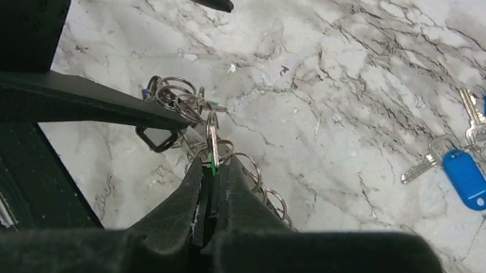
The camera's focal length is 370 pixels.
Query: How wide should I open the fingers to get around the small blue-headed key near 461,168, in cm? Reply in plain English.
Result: For the small blue-headed key near 461,168, the width is 2.2 cm.
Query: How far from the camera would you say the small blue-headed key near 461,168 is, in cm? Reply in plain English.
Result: The small blue-headed key near 461,168 has a depth from the camera of 28.2 cm.
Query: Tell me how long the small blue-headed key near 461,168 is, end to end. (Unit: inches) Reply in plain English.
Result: The true length of the small blue-headed key near 461,168, not its pixel size, is 1.9 in.
